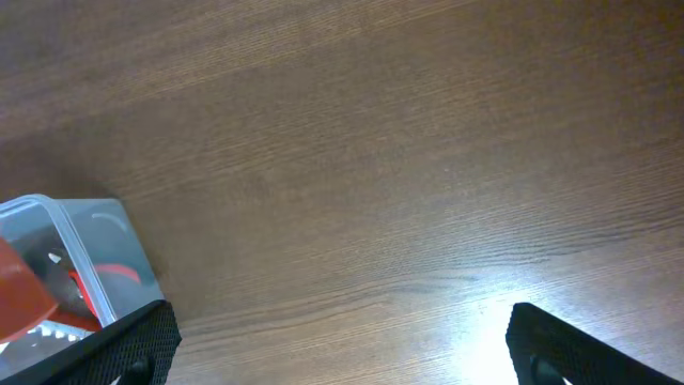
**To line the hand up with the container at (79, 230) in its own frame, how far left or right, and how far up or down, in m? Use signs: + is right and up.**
(-0.213, -0.074)

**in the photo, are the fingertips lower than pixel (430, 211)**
yes

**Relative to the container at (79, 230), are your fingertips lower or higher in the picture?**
lower

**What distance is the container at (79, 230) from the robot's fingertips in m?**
0.281

